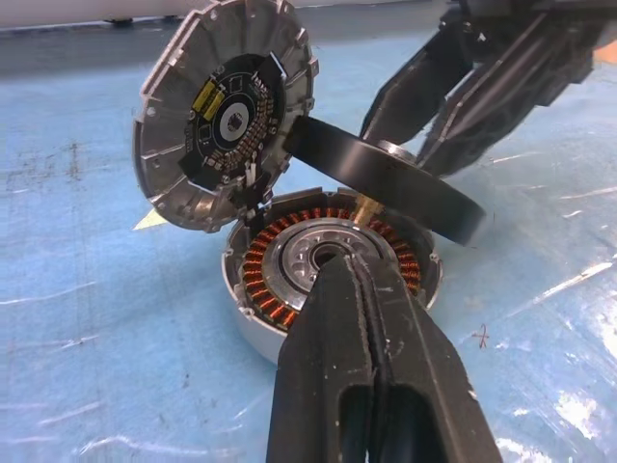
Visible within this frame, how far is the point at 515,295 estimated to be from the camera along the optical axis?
7.33 inches

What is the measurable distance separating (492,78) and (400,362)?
0.361ft

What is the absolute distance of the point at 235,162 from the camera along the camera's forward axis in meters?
0.16

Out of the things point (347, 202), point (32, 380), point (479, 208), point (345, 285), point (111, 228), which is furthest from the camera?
point (111, 228)

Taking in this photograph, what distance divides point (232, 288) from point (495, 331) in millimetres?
118

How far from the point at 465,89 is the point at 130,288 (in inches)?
6.77

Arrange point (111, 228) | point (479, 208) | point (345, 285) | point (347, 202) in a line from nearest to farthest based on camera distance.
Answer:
point (345, 285)
point (479, 208)
point (347, 202)
point (111, 228)

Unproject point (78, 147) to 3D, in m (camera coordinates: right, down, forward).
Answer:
(-0.180, -0.068, 0.291)

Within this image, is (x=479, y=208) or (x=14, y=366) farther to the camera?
(x=14, y=366)

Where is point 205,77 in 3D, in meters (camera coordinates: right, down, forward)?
(-0.035, -0.052, 0.125)

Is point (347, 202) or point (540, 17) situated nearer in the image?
point (540, 17)

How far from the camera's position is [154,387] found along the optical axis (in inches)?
5.87

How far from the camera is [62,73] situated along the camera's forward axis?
0.41 m

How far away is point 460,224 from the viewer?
11.6cm

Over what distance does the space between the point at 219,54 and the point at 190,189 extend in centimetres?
5.0

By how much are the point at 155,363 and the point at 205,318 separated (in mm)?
28

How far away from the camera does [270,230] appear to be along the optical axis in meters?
0.19

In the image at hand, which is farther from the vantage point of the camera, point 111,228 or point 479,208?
point 111,228

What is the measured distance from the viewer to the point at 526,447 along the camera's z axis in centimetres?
13.5

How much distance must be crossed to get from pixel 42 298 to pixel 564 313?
250 millimetres

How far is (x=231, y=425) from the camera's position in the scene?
0.455 feet

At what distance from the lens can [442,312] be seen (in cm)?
17.8

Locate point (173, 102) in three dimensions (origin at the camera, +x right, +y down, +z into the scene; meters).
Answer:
(-0.043, -0.041, 0.117)
